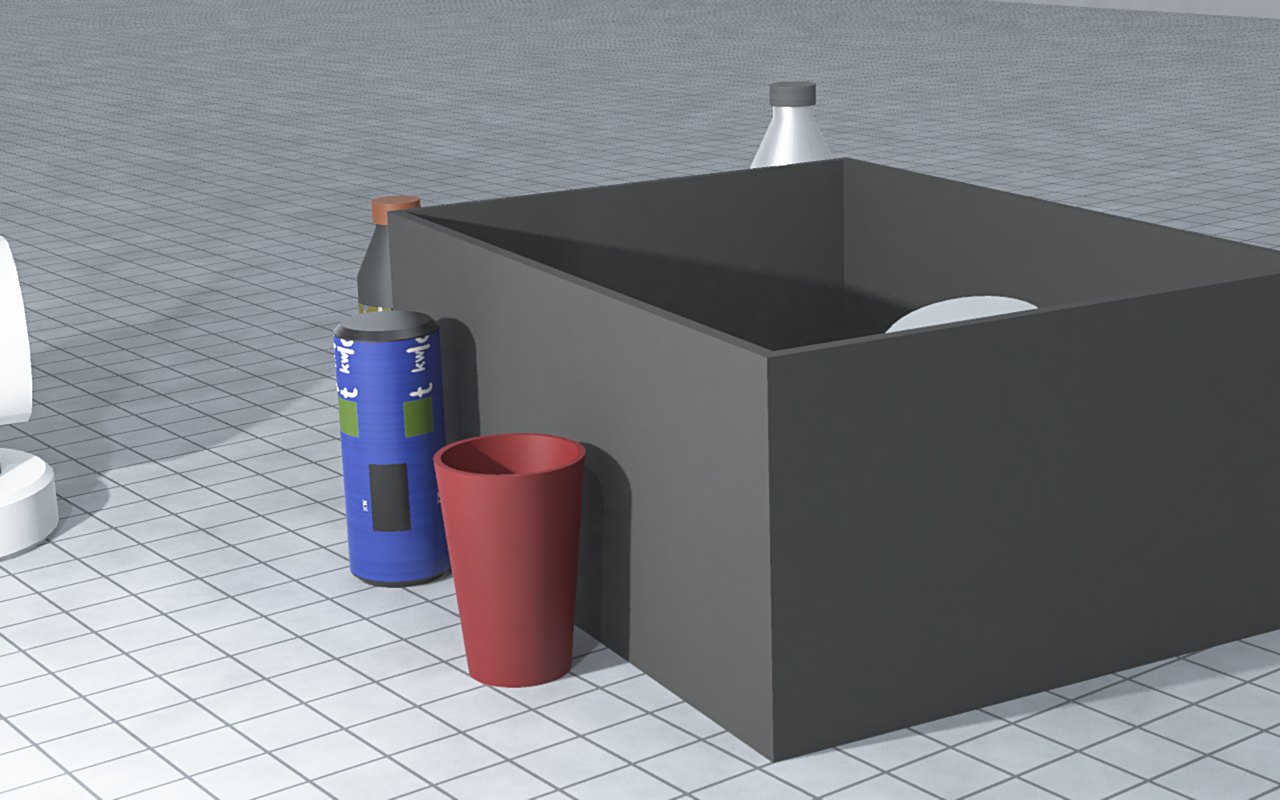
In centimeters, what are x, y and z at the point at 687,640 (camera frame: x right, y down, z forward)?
(2.0, 10.4, 91.1)

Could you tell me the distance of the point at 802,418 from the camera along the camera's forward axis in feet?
2.718

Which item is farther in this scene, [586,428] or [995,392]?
[586,428]

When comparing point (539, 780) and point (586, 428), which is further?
point (586, 428)

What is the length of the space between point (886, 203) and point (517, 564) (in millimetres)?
425

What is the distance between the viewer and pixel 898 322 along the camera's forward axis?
100.9 cm

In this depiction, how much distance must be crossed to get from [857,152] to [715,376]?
63.26 inches

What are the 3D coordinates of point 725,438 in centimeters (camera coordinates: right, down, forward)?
(3.5, 1.6, 85.3)

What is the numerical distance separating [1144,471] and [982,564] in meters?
0.090

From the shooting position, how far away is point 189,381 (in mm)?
1495

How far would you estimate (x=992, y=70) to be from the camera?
3.153 metres

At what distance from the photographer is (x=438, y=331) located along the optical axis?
1.057 metres

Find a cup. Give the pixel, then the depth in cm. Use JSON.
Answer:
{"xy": [514, 552], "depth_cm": 91.9}

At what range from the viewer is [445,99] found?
302.1 centimetres

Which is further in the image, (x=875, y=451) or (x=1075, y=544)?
(x=1075, y=544)

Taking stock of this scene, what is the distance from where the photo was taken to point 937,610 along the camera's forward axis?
88.2cm

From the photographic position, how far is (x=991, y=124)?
8.548ft

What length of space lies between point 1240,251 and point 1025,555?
7.98 inches
